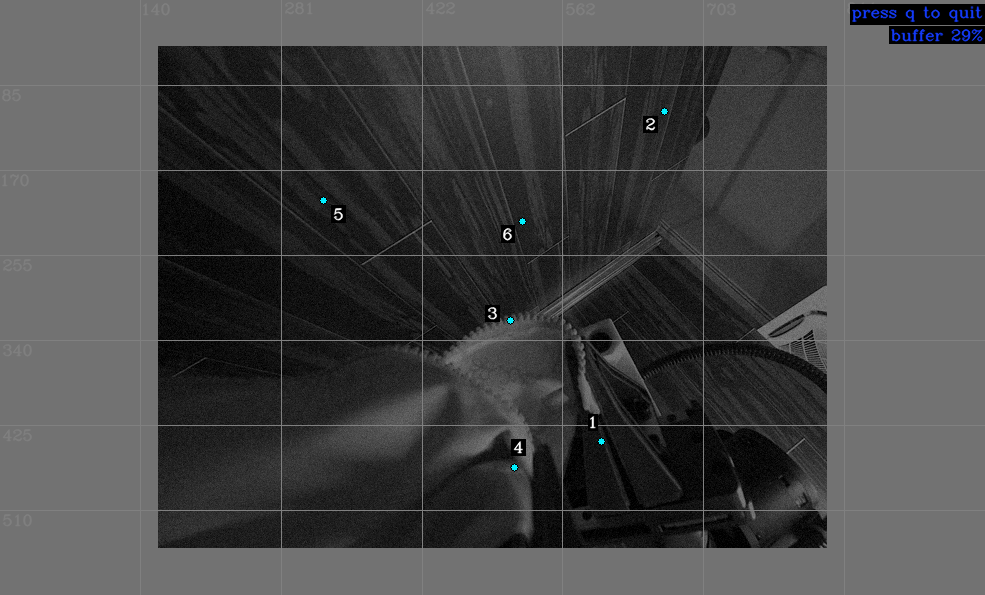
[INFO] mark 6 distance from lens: 496 millimetres
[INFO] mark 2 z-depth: 464 millimetres
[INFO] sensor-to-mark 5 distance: 328 millimetres
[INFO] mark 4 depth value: 80 millimetres
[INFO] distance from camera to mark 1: 129 millimetres
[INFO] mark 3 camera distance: 141 millimetres
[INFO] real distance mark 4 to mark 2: 597 millimetres
